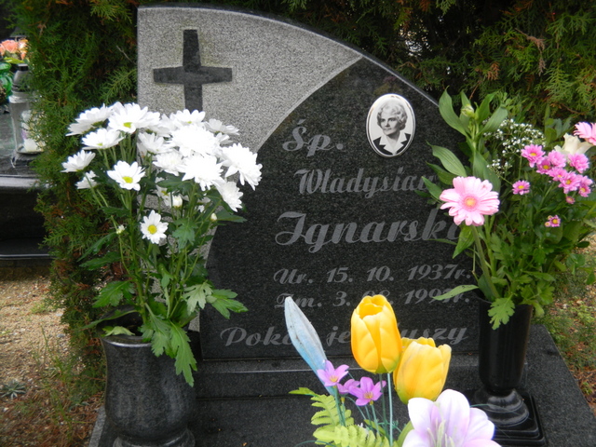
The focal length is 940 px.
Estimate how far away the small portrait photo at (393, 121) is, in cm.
172.1
